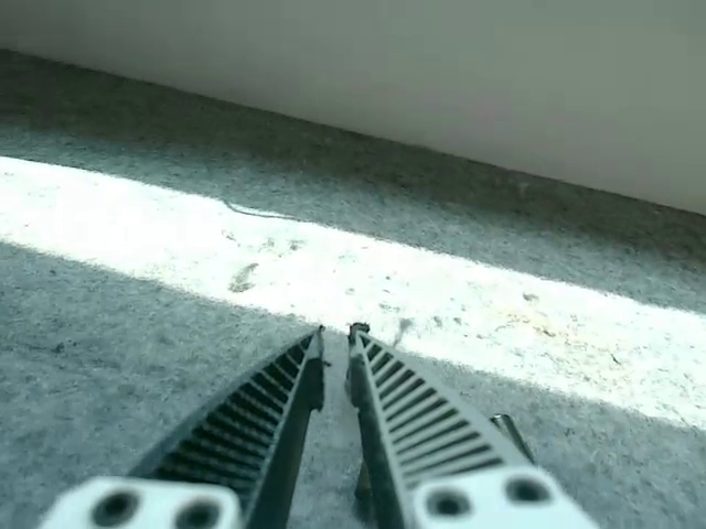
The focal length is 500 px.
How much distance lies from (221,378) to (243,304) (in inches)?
1.94

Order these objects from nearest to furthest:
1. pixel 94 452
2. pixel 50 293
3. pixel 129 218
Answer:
pixel 94 452 → pixel 50 293 → pixel 129 218

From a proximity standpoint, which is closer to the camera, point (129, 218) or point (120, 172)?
point (129, 218)

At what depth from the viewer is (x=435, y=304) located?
30.9 centimetres

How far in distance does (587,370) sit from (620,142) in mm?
242

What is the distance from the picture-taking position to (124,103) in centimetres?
41.4

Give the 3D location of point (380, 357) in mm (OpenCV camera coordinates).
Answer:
(6, 22, 116)

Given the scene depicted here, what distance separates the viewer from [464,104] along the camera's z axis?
431 millimetres

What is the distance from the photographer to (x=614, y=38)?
0.382m

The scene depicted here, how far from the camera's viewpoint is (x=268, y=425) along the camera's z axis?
0.313 ft

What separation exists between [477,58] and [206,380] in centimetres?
32.7

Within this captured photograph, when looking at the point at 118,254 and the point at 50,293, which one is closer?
the point at 50,293

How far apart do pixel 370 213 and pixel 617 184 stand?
0.253m

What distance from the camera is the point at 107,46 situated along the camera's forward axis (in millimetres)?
438

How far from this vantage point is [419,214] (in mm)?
379

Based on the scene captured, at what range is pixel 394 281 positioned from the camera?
31.7 cm

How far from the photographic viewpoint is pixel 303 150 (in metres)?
0.415

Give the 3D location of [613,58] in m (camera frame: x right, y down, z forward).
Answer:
(0.206, -0.162, 0.392)

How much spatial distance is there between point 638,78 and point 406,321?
11.39 inches

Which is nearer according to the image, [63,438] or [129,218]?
[63,438]

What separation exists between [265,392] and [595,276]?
0.325m

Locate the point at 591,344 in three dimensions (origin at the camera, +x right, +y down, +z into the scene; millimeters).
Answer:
(148, 50, 310)

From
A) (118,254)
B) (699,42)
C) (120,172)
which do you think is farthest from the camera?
(699,42)
